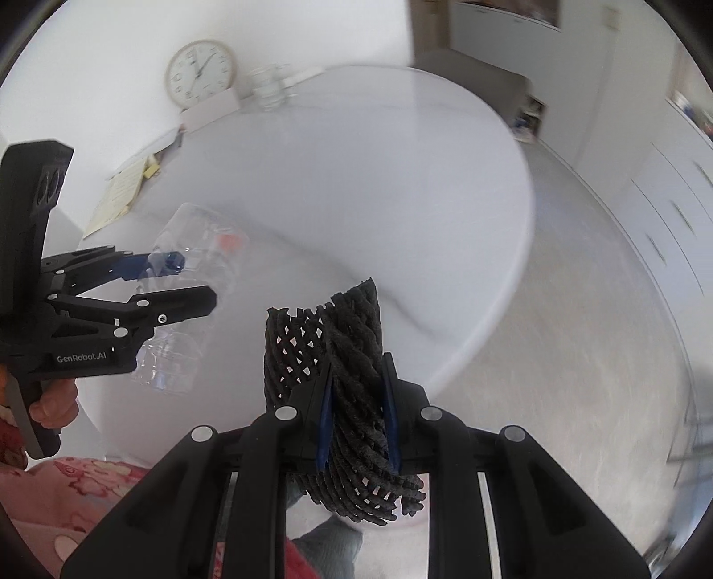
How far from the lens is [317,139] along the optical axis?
41.1 cm

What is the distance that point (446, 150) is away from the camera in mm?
347

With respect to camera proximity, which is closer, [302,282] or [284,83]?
[302,282]

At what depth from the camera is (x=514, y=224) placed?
0.896 feet

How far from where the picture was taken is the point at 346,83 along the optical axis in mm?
534

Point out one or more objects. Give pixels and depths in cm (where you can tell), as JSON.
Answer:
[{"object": "dark chair", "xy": [473, 85], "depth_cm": 46.4}, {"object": "white card", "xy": [210, 112], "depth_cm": 64.7}, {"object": "wall clock", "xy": [201, 71]}, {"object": "glass jug", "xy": [268, 89]}, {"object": "black foam mesh sleeve", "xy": [352, 374]}]

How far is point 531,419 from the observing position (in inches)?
30.79

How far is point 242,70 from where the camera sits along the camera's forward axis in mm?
505

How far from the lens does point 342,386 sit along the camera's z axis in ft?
0.373

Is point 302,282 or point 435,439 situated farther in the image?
point 302,282

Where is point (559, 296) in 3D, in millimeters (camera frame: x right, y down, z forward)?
(904, 10, 964)

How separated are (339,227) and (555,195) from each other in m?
1.587

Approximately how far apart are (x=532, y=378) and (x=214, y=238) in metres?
1.084

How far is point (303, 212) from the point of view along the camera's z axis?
329 mm

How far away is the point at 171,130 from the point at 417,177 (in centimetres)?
88.1

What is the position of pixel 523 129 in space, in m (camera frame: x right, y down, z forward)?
(1.263, -1.219, 1.475)

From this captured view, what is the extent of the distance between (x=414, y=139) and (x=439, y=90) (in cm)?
24.3

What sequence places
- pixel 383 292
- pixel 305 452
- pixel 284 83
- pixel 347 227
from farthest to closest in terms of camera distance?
pixel 284 83, pixel 347 227, pixel 383 292, pixel 305 452
